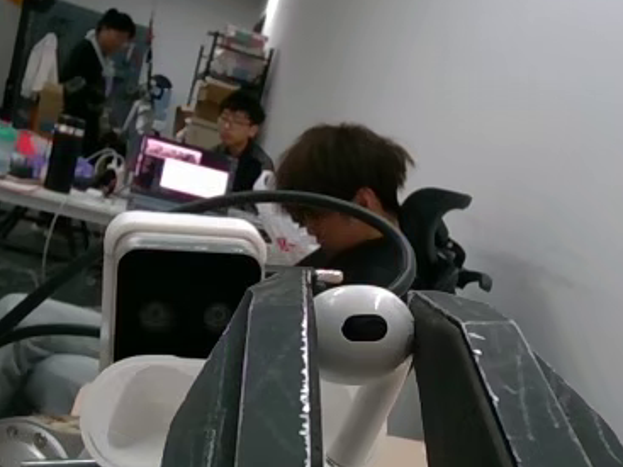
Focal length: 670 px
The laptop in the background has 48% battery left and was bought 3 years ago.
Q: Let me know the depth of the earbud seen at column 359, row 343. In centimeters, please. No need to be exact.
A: 10 cm
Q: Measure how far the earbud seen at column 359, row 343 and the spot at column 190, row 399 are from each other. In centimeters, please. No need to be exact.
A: 4 cm
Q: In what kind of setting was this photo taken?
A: It was taken indoors in a cluttered workspace with people, tables and shelves.
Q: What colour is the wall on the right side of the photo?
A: Light grey
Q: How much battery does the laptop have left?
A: The laptop has 48% battery left.
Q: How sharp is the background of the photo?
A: Somewhat soft and grainy
